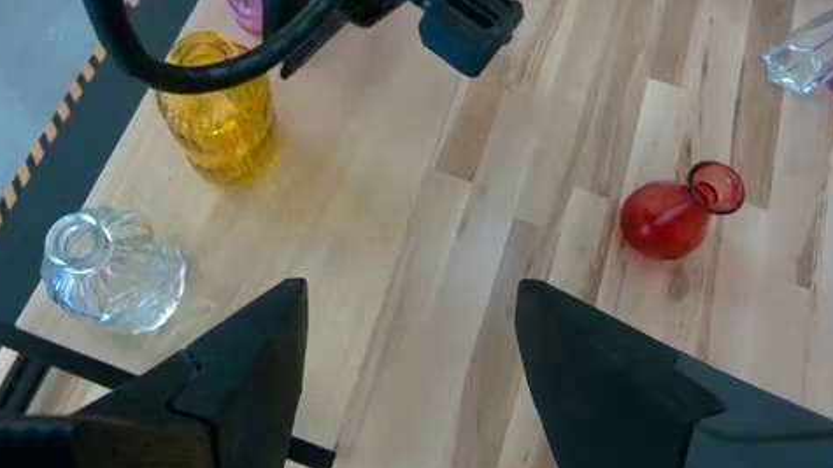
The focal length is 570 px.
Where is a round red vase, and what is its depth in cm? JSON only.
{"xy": [667, 212], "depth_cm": 45.4}
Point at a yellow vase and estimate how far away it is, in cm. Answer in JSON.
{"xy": [221, 121], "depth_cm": 30.2}
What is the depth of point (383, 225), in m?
0.354
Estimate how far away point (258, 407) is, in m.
0.073
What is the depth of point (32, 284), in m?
1.291
